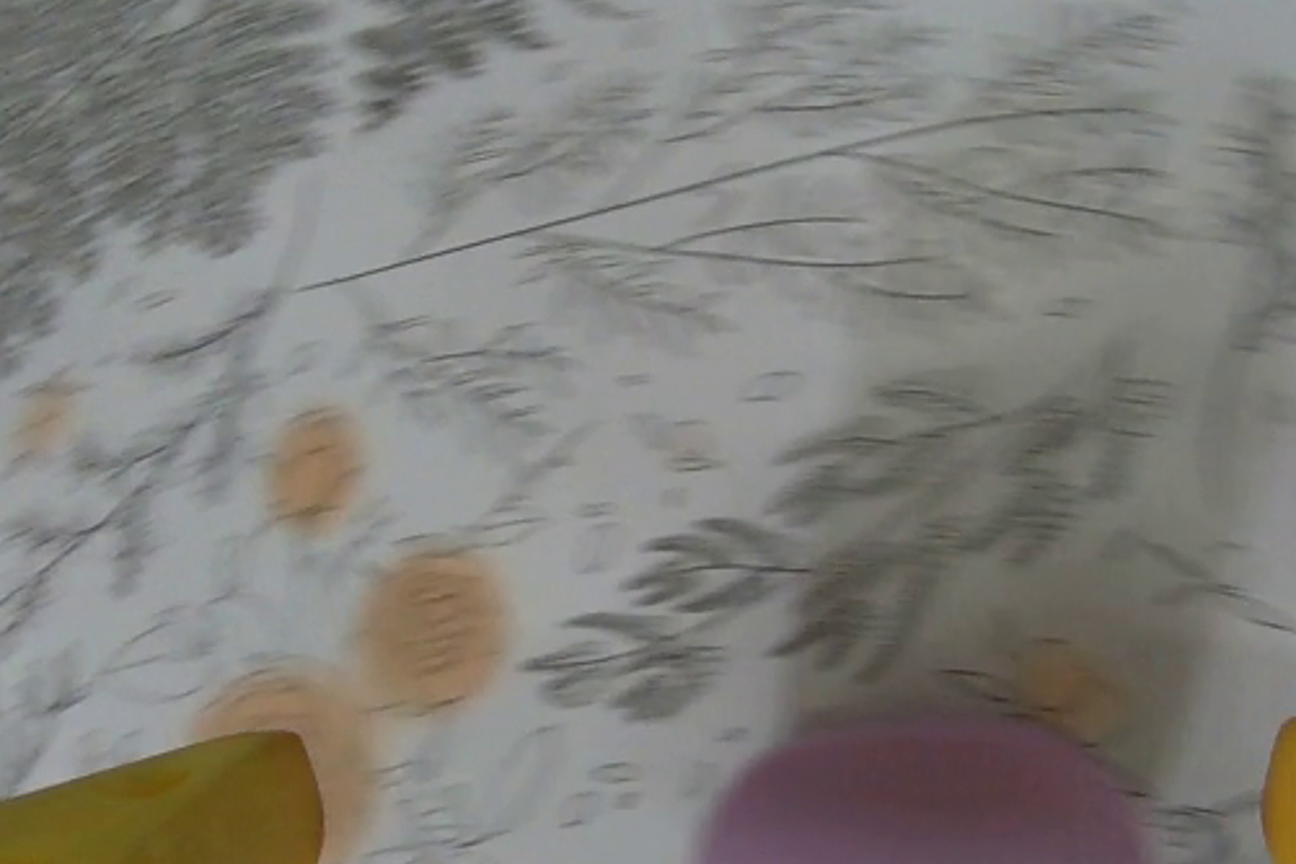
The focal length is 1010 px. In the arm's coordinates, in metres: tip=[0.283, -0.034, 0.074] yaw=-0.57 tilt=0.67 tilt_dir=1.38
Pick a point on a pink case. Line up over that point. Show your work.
Pink case: at (924, 862)
Spot straight below the gripper: (878, 719)
Error right in the image ~ 0.006 m
Error up in the image ~ -0.016 m
Image right, in the arm's axes = (cos(yaw), sin(yaw)) = (cos(-0.57), sin(-0.57)) = (0.842, -0.540)
Image up, in the arm's axes = (-sin(yaw), cos(yaw)) = (0.540, 0.842)
Move = error right * image right + error up * image up = 0.006 * (0.842, -0.540) + (-0.016) * (0.540, 0.842) = (-0.004, -0.017) m
Target = tip + move = (0.283, -0.034) + (-0.004, -0.017) = (0.279, -0.051) m
Length of the move = sqrt((-0.004)**2 + (-0.017)**2) = 0.017 m
Lined up to begin with (within 0.02 m)? 0.017 < 0.02, so yes
